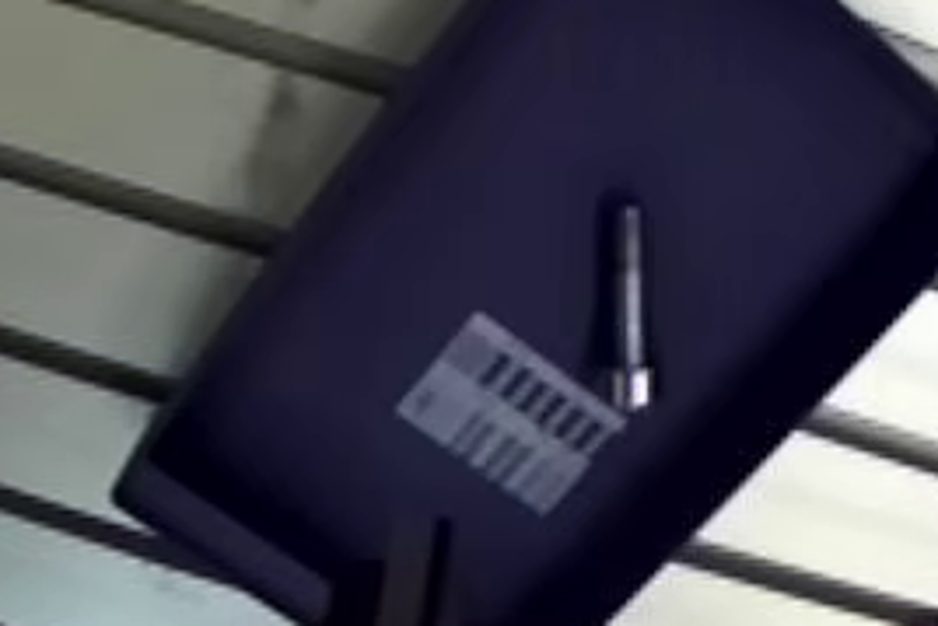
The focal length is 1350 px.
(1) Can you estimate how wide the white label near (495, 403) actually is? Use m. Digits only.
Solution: 0.048
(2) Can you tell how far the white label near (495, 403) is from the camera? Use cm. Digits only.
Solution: 35.1
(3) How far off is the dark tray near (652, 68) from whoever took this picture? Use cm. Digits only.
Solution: 31.6
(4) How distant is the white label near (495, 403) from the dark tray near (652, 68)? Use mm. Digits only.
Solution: 96
